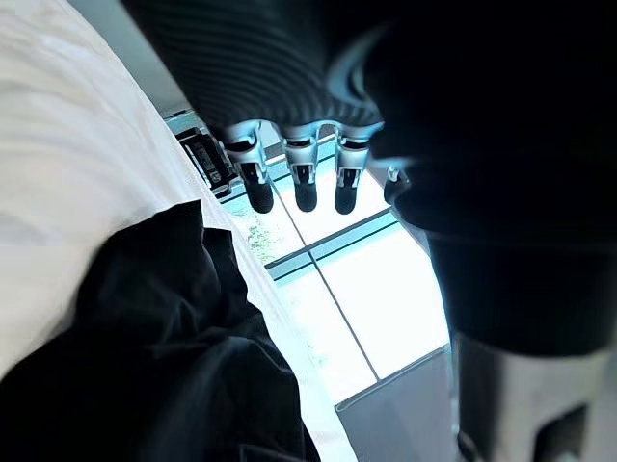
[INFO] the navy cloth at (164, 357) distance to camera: 14 centimeters
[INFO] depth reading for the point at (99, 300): 15 centimeters
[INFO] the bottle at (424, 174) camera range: no bottle visible
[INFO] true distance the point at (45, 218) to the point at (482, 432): 22 centimeters
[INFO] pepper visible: no
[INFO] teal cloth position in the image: not in frame
